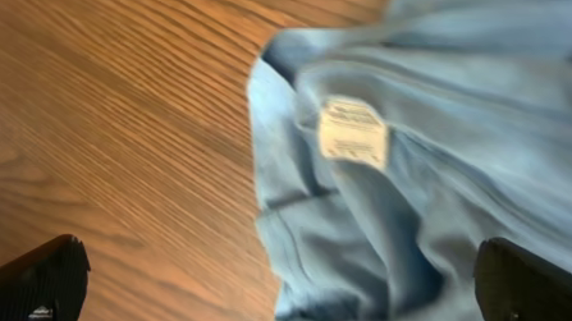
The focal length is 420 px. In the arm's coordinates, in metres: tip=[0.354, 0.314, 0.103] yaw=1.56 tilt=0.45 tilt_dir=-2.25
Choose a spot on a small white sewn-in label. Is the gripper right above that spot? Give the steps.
Small white sewn-in label: pixel (353, 132)
Going straight down, the gripper lands at: (353, 162)
Offset right in the image ≈ 0.001 m
Offset up in the image ≈ 0.014 m
Image right, in the arm's axes = (cos(yaw), sin(yaw)) = (cos(1.56), sin(1.56)) = (0.011, 1.000)
Image up, in the arm's axes = (-sin(yaw), cos(yaw)) = (-1.000, 0.011)
Move = offset right × image right + offset up × image up = 0.001 × (0.011, 1.000) + 0.014 × (-1.000, 0.011) = (-0.014, 0.001) m
New position = tip + move = (0.354, 0.314) + (-0.014, 0.001) = (0.340, 0.315) m
Distance to move = √((-0.014)² + 0.001²) = 0.014 m
Lined up (within 0.02 m)? 0.014 < 0.02, so yes
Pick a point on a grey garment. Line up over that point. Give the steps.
Grey garment: pixel (518, 69)
Going straight down, the gripper lands at: (353, 162)
Offset right in the image ≈ 0.057 m
Offset up in the image ≈ 0.041 m
Image right, in the arm's axes = (cos(yaw), sin(yaw)) = (cos(1.56), sin(1.56)) = (0.011, 1.000)
Image up, in the arm's axes = (-sin(yaw), cos(yaw)) = (-1.000, 0.011)
Move = offset right × image right + offset up × image up = 0.057 × (0.011, 1.000) + 0.041 × (-1.000, 0.011) = (-0.040, 0.057) m
New position = tip + move = (0.354, 0.314) + (-0.040, 0.057) = (0.314, 0.371) m
Distance to move = √((-0.040)² + 0.057²) = 0.070 m
Lined up to begin with (within 0.02 m)? 0.070 ≥ 0.02, so no
